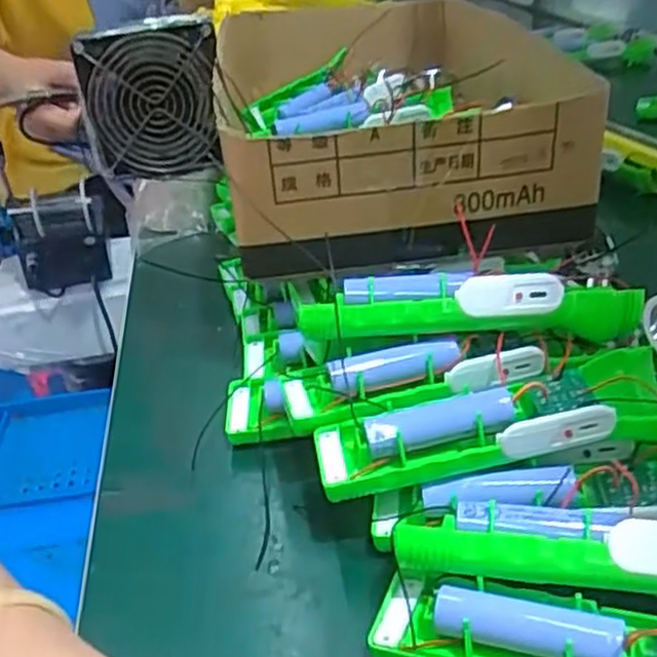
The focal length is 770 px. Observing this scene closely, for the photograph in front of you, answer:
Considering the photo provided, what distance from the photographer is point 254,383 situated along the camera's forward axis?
0.450m

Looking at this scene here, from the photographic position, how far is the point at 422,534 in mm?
292

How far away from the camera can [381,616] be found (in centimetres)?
29.9

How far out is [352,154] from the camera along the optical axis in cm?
41.2

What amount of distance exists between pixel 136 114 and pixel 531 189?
0.401m

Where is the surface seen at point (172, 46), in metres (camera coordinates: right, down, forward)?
(-0.133, -0.239, 0.666)

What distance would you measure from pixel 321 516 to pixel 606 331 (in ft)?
0.548

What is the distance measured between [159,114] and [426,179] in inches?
13.78

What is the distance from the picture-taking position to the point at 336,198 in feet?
1.404

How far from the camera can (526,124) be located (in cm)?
41.3

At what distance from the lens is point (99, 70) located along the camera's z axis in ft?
2.184

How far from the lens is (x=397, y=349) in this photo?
39.0 centimetres

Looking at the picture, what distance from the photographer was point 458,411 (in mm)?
344

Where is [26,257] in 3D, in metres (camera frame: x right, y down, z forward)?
(-0.407, -0.096, 1.035)

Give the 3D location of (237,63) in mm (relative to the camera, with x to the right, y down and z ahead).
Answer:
(-98, -286, 847)

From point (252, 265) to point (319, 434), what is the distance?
13.2 cm

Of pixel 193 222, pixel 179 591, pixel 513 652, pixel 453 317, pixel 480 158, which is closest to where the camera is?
pixel 513 652

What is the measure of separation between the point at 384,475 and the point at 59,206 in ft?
2.720

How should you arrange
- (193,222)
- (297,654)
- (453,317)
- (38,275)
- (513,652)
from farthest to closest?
(38,275) → (193,222) → (453,317) → (297,654) → (513,652)

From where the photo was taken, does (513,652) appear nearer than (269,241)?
Yes

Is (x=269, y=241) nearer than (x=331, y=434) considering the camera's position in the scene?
No

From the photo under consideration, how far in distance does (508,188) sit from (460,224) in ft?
0.107
